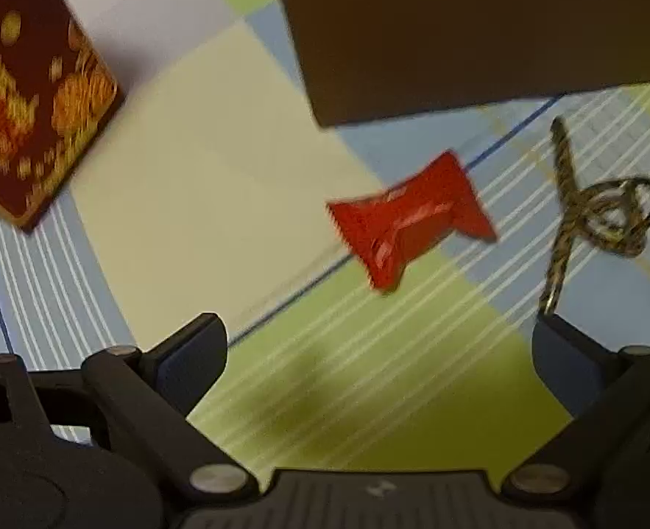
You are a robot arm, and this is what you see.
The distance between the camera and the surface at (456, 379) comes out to 23.1 cm.
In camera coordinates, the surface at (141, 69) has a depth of 32.2 cm.
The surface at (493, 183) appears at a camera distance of 26.1 cm.
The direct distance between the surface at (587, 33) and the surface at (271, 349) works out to 21.2 cm.
